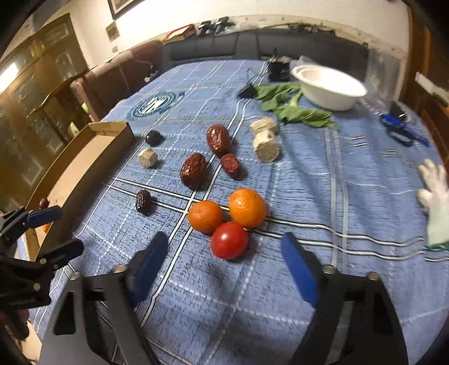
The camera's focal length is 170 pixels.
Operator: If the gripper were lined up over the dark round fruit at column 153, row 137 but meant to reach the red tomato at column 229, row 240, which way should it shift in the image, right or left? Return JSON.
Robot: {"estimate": "right"}
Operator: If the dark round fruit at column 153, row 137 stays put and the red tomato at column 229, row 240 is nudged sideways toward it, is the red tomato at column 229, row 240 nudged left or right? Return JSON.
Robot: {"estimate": "left"}
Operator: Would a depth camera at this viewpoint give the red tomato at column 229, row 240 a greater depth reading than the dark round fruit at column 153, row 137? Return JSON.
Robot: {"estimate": "no"}
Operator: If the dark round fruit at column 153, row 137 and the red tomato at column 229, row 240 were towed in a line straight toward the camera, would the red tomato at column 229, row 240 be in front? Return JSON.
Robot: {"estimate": "yes"}
